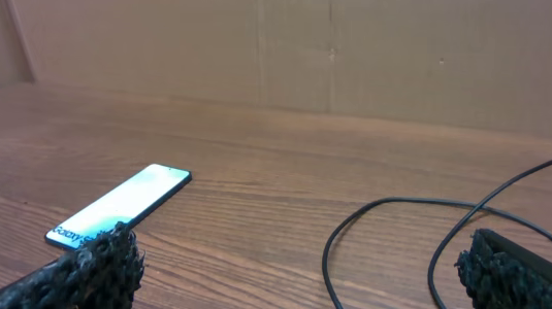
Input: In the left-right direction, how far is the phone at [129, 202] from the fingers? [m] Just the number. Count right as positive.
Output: -0.219
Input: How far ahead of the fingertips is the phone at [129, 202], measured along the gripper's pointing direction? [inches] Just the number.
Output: 10.0
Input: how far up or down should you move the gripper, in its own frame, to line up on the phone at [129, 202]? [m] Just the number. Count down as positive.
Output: 0.185
